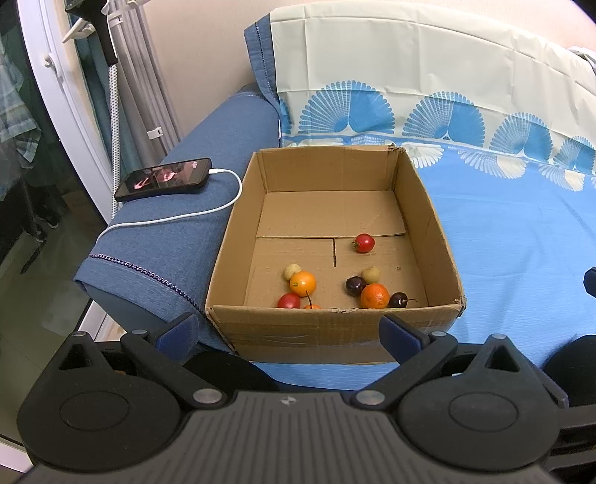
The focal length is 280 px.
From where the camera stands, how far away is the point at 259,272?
17.20 inches

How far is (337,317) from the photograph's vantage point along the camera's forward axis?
0.871 feet

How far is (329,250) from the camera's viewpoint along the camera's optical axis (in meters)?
0.46

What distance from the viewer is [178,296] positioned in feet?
0.98

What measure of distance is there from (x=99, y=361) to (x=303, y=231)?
17.20 inches

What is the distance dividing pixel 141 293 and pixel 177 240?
8.6 cm

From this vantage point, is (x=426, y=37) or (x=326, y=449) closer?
(x=326, y=449)

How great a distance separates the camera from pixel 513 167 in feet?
1.95

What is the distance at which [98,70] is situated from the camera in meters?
0.55

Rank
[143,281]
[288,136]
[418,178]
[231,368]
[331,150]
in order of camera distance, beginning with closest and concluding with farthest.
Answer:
1. [143,281]
2. [231,368]
3. [418,178]
4. [331,150]
5. [288,136]

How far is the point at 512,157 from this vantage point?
62.5cm

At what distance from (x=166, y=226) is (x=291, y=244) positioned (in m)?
0.21

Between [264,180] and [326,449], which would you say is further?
[264,180]

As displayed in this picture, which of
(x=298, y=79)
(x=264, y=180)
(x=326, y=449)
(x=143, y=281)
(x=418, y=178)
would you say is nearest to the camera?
(x=326, y=449)

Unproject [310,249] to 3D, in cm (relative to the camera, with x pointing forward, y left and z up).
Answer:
(46.2, -3.3, -0.1)

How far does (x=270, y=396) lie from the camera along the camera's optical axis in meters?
0.06

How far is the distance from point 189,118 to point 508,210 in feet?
3.74

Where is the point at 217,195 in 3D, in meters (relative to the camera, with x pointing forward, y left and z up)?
(0.392, 0.108, 0.078)

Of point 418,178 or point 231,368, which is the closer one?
point 231,368

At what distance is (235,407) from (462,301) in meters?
0.27

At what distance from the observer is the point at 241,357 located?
1.162 feet

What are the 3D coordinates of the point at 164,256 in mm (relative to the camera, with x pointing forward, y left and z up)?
(312, 153, -10)

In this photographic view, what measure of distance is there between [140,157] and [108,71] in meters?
0.34
